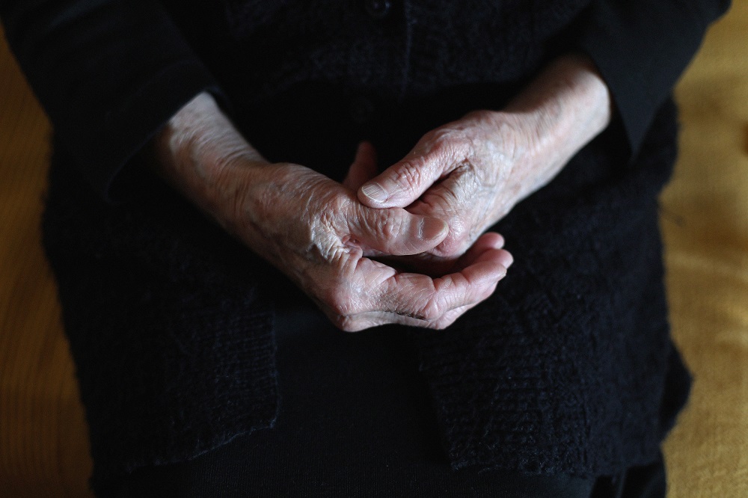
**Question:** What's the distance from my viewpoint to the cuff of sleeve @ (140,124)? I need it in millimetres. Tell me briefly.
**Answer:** Roughly 514 millimeters from the viewpoint.

